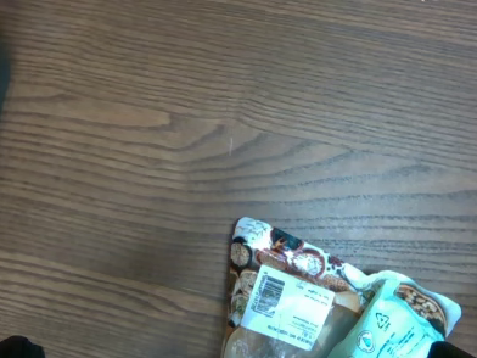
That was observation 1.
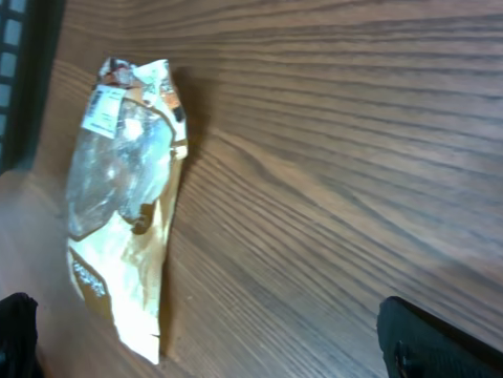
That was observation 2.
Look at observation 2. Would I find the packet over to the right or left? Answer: left
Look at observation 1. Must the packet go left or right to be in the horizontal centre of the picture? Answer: left
